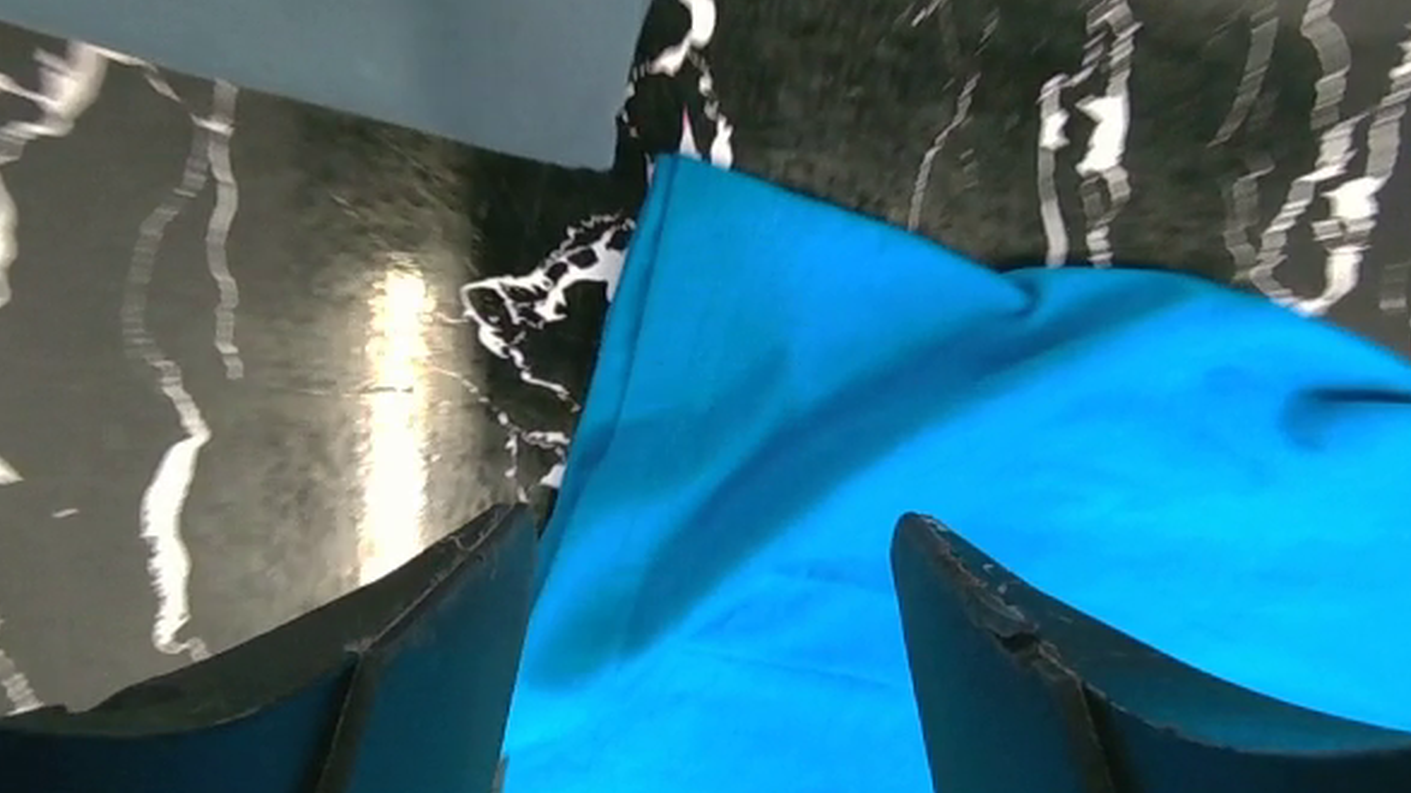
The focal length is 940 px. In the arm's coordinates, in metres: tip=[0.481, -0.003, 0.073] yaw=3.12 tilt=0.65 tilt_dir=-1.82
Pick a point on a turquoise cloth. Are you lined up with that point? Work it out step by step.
Turquoise cloth: at (1219, 474)
Spot straight below the gripper: (672, 444)
Error right in the picture ≈ 0.131 m
Error up in the picture ≈ -0.011 m
Picture right, in the arm's axes = (cos(yaw), sin(yaw)) = (cos(3.12), sin(3.12)) = (-1.000, 0.022)
Picture up, in the arm's axes = (-sin(yaw), cos(yaw)) = (-0.022, -1.000)
Move = error right × picture right + error up × picture up = 0.131 × (-1.000, 0.022) + (-0.011) × (-0.022, -1.000) = (-0.131, 0.014) m
New position = tip + move = (0.481, -0.003) + (-0.131, 0.014) = (0.350, 0.011) m
Length of the move = √((-0.131)² + 0.014²) = 0.132 m
Lined up (within 0.02 m)? 0.132 ≥ 0.02, so no
